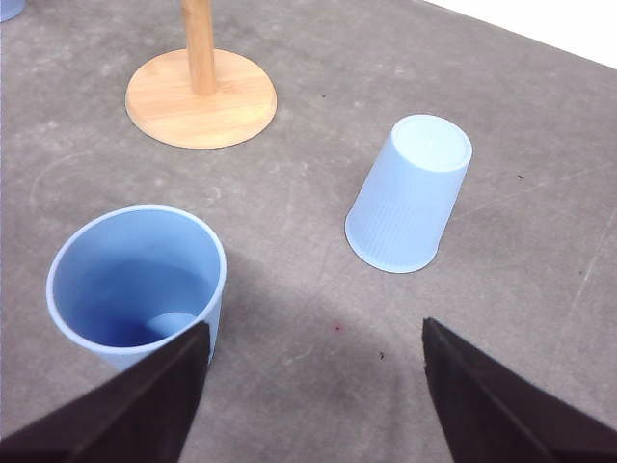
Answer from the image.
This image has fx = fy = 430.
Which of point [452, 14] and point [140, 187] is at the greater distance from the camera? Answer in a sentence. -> That would be point [452, 14].
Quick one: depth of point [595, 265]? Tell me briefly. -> Around 38.9 cm.
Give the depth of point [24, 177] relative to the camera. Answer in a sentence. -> That's 37.0 cm.
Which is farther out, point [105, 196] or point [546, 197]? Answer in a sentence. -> Point [546, 197] lies farther out.
